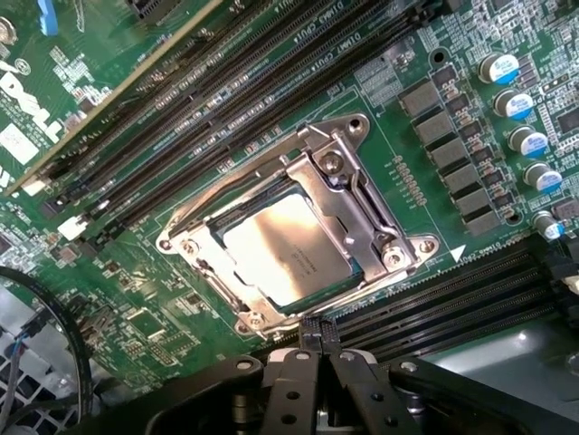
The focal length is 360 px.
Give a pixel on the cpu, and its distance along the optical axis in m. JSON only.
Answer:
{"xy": [287, 249], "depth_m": 0.140}

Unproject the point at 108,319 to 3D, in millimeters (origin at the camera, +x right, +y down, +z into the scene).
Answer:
(-91, 49, 177)

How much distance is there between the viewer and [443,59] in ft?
0.358

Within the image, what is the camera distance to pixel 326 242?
0.447 ft

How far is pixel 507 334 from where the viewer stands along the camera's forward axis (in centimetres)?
16.0

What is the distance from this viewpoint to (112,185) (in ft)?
0.467

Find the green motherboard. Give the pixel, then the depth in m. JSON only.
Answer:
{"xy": [159, 300], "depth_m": 0.173}

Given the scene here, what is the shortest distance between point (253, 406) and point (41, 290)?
118 mm

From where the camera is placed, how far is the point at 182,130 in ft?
0.422

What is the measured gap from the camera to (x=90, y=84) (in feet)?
0.413

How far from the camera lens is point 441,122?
0.112 m

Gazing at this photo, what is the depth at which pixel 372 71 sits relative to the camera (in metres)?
0.113

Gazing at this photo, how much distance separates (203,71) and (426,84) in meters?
0.071

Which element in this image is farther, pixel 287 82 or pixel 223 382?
pixel 287 82

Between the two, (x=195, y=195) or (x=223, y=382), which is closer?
(x=223, y=382)

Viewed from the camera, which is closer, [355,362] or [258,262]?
[355,362]

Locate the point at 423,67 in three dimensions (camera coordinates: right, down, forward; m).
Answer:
(0.042, -0.048, 0.111)

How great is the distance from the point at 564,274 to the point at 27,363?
0.295 metres

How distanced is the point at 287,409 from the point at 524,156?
4.38 inches
